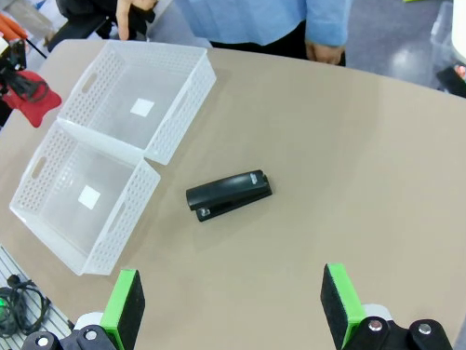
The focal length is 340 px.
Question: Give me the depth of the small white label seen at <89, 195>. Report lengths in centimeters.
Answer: 61.9 centimeters

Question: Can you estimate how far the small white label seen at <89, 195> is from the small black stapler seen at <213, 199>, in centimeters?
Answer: 29.3 centimeters

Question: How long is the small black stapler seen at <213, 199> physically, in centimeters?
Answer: 11.2 centimeters

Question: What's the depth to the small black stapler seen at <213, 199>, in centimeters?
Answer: 46.4 centimeters

